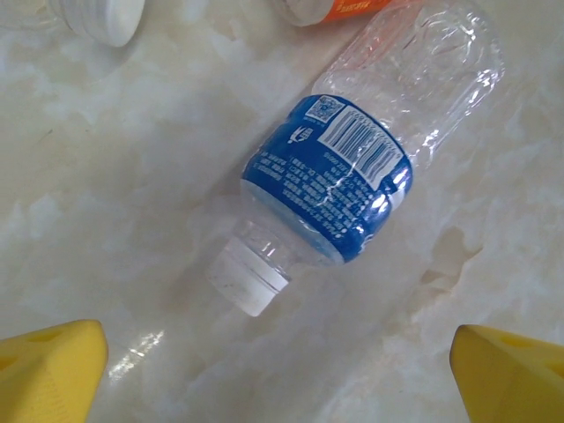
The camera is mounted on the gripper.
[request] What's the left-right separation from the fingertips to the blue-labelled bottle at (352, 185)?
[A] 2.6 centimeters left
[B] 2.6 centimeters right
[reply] [B] 2.6 centimeters right
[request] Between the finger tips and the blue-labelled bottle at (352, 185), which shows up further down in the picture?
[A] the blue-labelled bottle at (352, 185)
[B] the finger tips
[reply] [B] the finger tips
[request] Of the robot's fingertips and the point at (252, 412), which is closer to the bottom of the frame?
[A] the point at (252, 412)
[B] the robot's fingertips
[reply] [A] the point at (252, 412)
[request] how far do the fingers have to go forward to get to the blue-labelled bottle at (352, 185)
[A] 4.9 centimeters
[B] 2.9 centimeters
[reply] [A] 4.9 centimeters
